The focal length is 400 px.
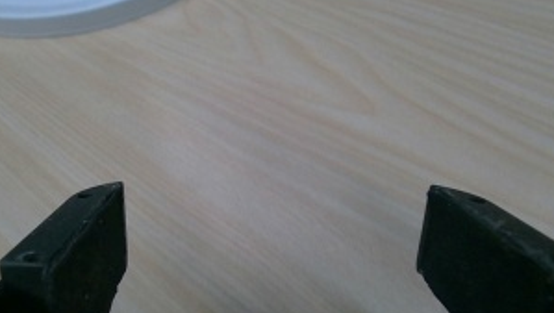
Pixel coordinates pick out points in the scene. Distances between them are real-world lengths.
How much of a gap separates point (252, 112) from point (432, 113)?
0.074m

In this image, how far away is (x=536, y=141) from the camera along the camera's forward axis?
0.166 meters

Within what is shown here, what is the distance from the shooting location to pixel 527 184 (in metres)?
0.155

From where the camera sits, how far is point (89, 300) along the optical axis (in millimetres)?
71

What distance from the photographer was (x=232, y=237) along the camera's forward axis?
5.51 inches

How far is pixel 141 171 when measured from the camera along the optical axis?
0.506 feet

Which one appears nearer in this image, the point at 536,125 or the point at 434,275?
the point at 434,275

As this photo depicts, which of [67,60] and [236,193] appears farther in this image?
[67,60]

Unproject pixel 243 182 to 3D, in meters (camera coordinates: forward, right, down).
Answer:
(0.153, -0.013, 0.010)

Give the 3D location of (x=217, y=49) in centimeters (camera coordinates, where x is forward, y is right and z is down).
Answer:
(19.4, -2.9, -5.1)

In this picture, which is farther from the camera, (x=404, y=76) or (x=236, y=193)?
(x=404, y=76)

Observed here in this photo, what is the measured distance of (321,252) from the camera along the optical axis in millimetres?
138

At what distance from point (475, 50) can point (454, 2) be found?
3.4 cm

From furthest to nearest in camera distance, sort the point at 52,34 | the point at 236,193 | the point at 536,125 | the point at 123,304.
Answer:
the point at 52,34 → the point at 536,125 → the point at 236,193 → the point at 123,304

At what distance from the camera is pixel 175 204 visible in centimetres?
14.6

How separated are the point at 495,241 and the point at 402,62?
12.9 cm

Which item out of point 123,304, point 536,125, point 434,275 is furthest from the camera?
point 536,125

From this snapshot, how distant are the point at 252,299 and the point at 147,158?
0.070 m

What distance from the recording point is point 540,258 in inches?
2.70

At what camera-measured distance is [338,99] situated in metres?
0.178

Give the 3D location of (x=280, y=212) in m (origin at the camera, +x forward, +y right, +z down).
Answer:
(0.146, 0.001, 0.020)

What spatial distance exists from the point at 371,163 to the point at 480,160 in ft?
0.134

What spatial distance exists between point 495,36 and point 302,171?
0.117m
